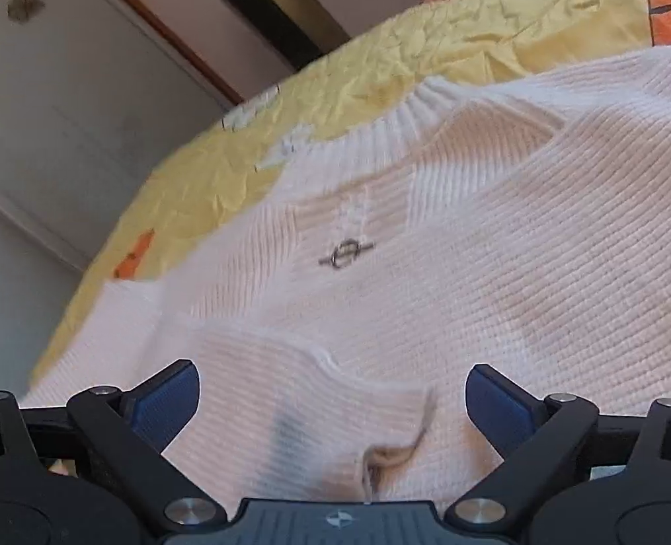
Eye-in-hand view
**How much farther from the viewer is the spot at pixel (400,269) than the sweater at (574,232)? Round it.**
6 cm

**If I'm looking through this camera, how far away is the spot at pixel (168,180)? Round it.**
67 cm

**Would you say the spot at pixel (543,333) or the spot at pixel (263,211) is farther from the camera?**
the spot at pixel (263,211)

